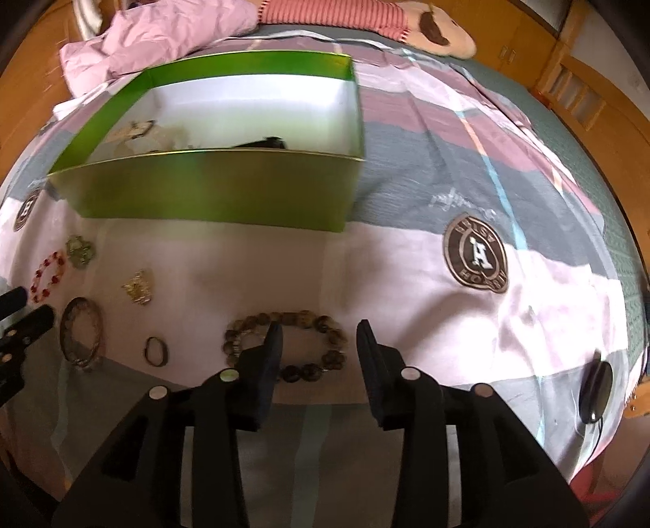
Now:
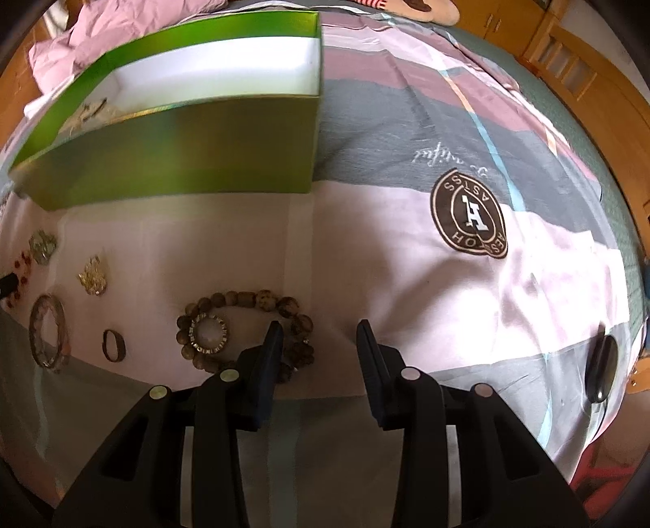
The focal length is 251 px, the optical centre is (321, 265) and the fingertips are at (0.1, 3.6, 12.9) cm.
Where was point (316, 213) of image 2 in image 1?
[348, 250]
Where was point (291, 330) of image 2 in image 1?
[326, 341]
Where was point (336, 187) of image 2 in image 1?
[365, 228]
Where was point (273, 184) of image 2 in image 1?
[312, 223]
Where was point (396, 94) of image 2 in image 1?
[417, 138]
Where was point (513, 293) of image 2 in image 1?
[511, 322]
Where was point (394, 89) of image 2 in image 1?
[415, 133]
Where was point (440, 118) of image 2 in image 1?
[456, 163]
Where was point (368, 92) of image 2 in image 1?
[393, 136]
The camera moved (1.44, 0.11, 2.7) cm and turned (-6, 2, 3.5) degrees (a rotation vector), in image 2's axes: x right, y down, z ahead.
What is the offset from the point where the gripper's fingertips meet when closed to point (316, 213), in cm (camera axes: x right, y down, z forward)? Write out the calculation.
Match in image 1: (348, 250)
Lens distortion: small
Without the rotation = (348, 250) rotated by (6, -2, -3.5) degrees = (338, 222)
Disparity in x = 338 - 316 = 22 px
Pixels from centre = 338 - 321 = 17 px
Depth = (focal length · move right - pixels from centre · move ahead) / disparity = (251 · 1.44 - 17 · 2.7) / 22 = (361.44 - 45.9) / 22 = 315.54 / 22 = 14.3 cm
Right of the camera = (x - centre x) · depth / focal length = (316 - 321) · 14.3 / 251 = -0.3 cm
Down from the camera = (y - centre y) · depth / focal length = (213 - 265) · 14.3 / 251 = -3.0 cm
Offset = (right, down, depth) - fingertips = (-0.3, -3.0, 14.3) - (0.1, 3.6, 12.9) = (-0.4, -6.6, 1.4) cm
If I closed now, would that point be between the fingertips? no
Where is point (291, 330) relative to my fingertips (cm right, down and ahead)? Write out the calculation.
Match in image 1: (326, 341)
Lens distortion: small
Without the rotation = (326, 341) rotated by (6, -2, -3.5) degrees = (321, 313)
Disparity in x = 321 - 291 = 30 px
Pixels from centre = 321 - 321 = 0 px
Depth = (focal length · move right - pixels from centre · move ahead) / disparity = (251 · 1.44 - 0 · 2.7) / 30 = (361.44 - 0) / 30 = 361.44 / 30 = 12.0 cm
Right of the camera = (x - centre x) · depth / focal length = (291 - 321) · 12.0 / 251 = -1.4 cm
Down from the camera = (y - centre y) · depth / focal length = (330 - 265) · 12.0 / 251 = 3.1 cm
Offset = (right, down, depth) - fingertips = (-1.4, 3.1, 12.0) - (0.1, 3.6, 12.9) = (-1.5, -0.5, -0.9) cm
If I closed now, would that point be between the fingertips? yes
